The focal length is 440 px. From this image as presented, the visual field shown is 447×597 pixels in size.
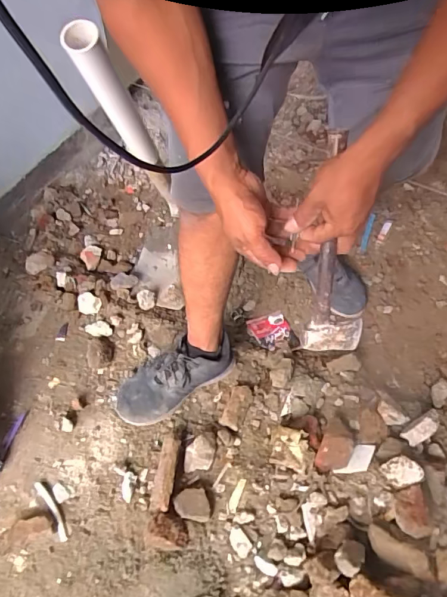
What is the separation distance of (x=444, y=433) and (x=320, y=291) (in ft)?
1.65

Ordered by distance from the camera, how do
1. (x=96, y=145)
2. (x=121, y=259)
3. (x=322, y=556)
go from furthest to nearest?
1. (x=96, y=145)
2. (x=121, y=259)
3. (x=322, y=556)

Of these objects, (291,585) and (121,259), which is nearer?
(291,585)

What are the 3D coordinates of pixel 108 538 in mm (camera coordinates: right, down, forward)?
(-190, 397, 729)

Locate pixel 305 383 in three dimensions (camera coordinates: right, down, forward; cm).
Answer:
(16.4, 17.0, 88.1)

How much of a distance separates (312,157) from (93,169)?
64.1 centimetres

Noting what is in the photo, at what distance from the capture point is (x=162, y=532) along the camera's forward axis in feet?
2.31

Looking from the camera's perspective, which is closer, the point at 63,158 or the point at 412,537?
the point at 412,537

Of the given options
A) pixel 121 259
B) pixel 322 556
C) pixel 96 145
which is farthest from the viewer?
pixel 96 145

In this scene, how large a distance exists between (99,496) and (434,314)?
0.81m

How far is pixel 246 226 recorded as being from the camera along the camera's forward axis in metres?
0.50

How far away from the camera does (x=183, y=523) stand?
0.73 m

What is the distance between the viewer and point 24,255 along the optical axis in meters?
1.07

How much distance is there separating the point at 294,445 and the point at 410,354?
0.36 meters

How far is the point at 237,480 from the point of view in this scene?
78.4cm

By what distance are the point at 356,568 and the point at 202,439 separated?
31.2cm

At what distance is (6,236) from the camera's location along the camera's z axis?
3.602 ft

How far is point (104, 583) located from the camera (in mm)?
689

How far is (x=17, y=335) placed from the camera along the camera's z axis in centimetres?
95.4

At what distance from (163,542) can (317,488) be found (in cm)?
27.4

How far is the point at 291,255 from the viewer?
22.64 inches

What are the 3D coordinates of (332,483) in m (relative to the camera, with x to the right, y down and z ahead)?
(0.191, 0.324, 0.771)

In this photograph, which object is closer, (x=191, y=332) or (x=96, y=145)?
(x=191, y=332)
